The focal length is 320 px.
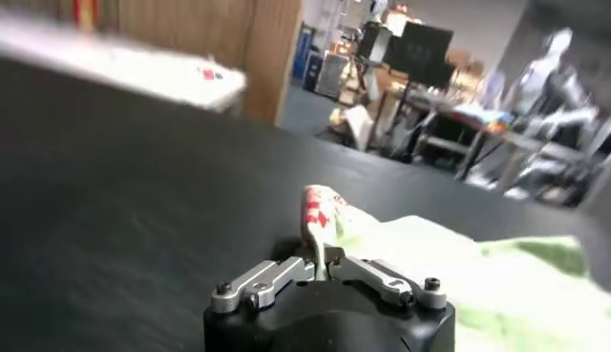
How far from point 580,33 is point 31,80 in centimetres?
934.6

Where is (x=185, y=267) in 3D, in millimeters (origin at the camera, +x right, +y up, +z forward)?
(-84, -63, 218)

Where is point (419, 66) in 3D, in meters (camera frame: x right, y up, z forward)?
(0.760, 0.738, 2.090)

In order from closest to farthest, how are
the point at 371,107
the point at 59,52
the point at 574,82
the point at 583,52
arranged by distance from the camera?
the point at 59,52, the point at 574,82, the point at 371,107, the point at 583,52

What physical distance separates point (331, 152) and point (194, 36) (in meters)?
1.04

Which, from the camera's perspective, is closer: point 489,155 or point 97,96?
point 97,96

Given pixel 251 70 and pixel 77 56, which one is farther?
pixel 251 70

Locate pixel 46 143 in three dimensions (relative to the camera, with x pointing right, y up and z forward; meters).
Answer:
(-0.262, 0.033, 0.314)

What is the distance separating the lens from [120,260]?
0.679 ft

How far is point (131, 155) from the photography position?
1.118 feet

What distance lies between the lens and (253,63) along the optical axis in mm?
1247

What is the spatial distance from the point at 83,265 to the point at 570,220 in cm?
72.2

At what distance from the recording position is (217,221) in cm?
27.8

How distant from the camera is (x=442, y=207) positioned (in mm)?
457

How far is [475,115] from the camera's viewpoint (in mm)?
1785

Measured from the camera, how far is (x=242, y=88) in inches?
37.98

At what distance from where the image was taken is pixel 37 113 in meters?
0.37

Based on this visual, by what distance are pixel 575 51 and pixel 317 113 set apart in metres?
6.30

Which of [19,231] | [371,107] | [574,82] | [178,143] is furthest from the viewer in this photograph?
[371,107]

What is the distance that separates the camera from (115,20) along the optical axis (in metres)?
1.21

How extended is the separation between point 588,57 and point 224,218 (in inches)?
372.18

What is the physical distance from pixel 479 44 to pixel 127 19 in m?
7.71

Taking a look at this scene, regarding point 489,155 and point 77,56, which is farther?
point 489,155
